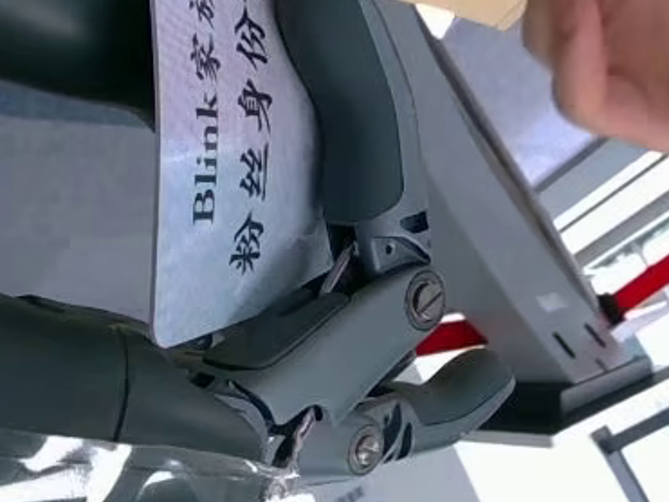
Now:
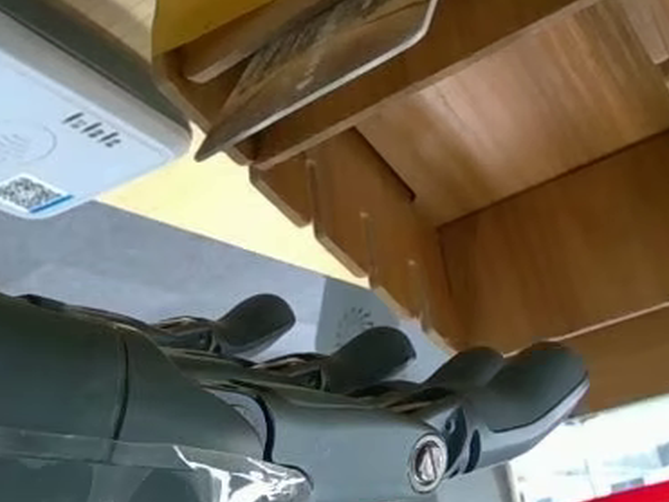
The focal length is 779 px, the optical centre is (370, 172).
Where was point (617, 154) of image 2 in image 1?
out of view
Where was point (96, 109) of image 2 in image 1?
out of view
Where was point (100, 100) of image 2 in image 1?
out of view
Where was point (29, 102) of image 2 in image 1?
out of view
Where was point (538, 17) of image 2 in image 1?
out of view
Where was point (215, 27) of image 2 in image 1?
out of view
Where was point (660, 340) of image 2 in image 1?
out of view
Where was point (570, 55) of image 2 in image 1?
out of view
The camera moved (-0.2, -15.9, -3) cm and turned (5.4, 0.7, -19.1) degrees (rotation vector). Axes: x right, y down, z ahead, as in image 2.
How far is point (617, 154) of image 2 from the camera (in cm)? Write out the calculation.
Same point in image 1: out of view, so can't triangulate
Depth by eye ≈ 24.3 cm
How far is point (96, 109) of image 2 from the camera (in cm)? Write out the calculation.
Same point in image 1: out of view, so can't triangulate
Depth by eye ≈ 25.4 cm
